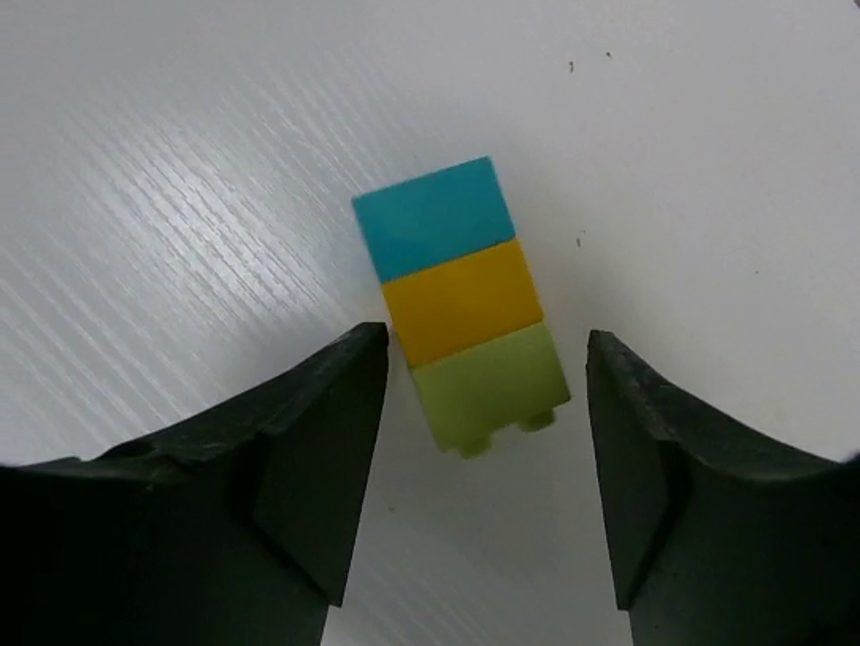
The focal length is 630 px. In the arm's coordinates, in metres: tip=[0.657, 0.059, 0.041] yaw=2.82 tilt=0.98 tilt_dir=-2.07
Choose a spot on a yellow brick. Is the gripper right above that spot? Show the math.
Yellow brick: at (467, 300)
Spot straight below the gripper: (482, 343)
Error right in the picture ≈ -0.008 m
Error up in the picture ≈ 0.010 m
Picture right, in the arm's axes = (cos(yaw), sin(yaw)) = (cos(2.82), sin(2.82)) = (-0.949, 0.316)
Picture up, in the arm's axes = (-sin(yaw), cos(yaw)) = (-0.316, -0.949)
Move = error right · picture right + error up · picture up = -0.008 · (-0.949, 0.316) + 0.010 · (-0.316, -0.949) = (0.004, -0.012) m
Target = tip + move = (0.657, 0.059) + (0.004, -0.012) = (0.661, 0.047) m
Length of the move = √(0.004² + (-0.012)²) = 0.013 m
Lined up (within 0.02 m)? 0.013 < 0.02, so yes
